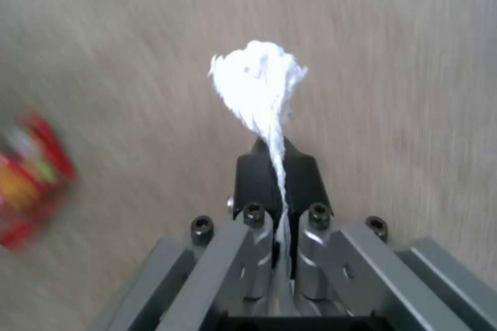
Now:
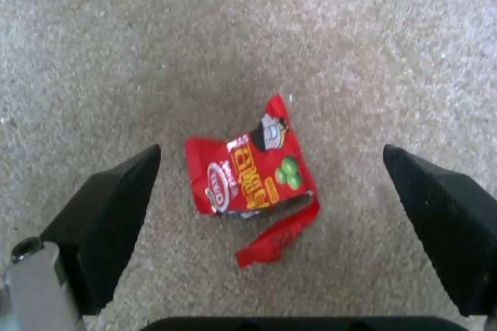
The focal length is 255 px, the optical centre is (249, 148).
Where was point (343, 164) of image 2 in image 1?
[98, 150]
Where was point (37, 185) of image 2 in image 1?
out of view
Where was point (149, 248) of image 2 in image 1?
out of view
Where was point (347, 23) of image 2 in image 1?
[109, 48]
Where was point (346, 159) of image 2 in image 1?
[100, 146]
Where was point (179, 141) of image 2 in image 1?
out of view
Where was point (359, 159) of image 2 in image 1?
[110, 142]
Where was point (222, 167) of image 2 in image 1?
out of view
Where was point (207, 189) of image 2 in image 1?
out of view
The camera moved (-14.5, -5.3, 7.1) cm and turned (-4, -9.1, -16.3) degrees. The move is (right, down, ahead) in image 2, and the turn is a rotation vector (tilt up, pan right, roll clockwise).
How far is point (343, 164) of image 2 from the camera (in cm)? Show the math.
Same point in image 1: (98, 150)
Lens distortion: small
Without the rotation = (98, 150) rotated by (4, 9.1, 16.3) degrees = (154, 99)
Parallax in x = 154 - 343 = -189 px
Pixels from centre = 154 - 249 = -95 px
Depth = (focal length * move right - pixels from centre * move ahead) / parallax = (255 * (-14.5) - (-95) * 7.1) / (-189) = (-3697.5 - (-674.5)) / (-189) = -3023 / (-189) = 16.0 cm
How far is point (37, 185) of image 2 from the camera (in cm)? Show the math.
Same point in image 1: out of view, so can't triangulate
Depth ≈ 15.7 cm
